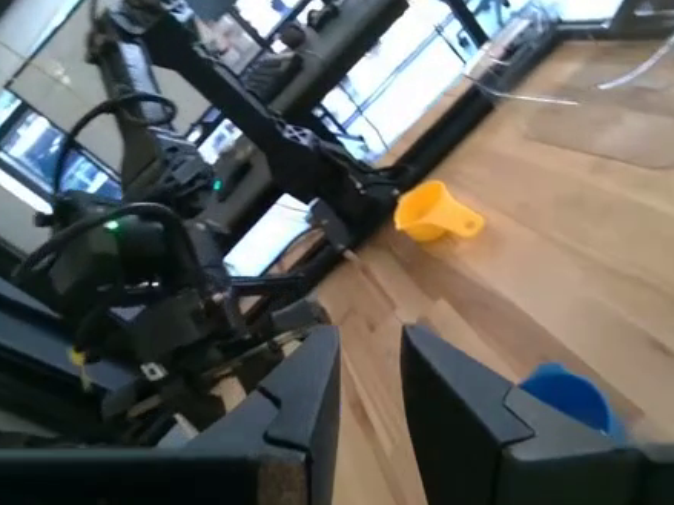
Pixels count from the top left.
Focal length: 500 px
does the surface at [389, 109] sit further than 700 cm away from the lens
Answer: Nope.
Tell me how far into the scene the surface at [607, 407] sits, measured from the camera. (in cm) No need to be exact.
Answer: I'd estimate 29 cm.
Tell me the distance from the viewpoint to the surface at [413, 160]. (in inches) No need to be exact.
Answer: Its depth is about 29 in.
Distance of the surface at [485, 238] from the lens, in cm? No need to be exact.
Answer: I'd estimate 54 cm.
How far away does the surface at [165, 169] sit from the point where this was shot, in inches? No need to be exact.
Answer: Approximately 16 in.
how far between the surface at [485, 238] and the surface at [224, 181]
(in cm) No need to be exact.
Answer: Roughly 79 cm.
